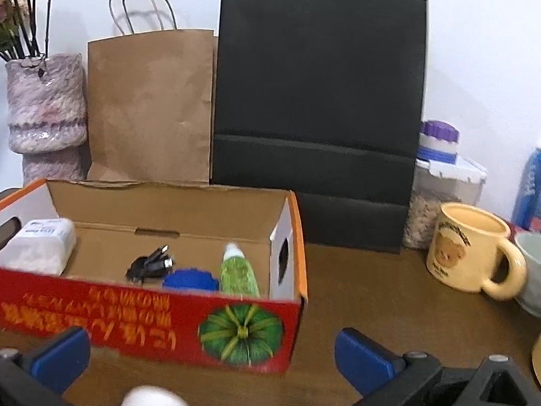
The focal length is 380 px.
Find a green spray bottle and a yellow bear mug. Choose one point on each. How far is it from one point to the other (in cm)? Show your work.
Green spray bottle: at (238, 273), depth ≈ 35.8 cm
Yellow bear mug: at (467, 248), depth ≈ 35.4 cm
Offset in the image plane ≈ 26.0 cm
Depth offset = 35.8 - 35.4 = 0.4 cm
Straight-line distance = √(offset in the image plane² + depth offset²) = √(26.0² + 0.4²) = 26.0 cm
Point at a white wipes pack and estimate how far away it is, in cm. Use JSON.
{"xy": [43, 243], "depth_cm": 36.7}
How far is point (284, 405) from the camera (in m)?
0.24
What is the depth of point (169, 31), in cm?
46.9
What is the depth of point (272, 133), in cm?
44.1
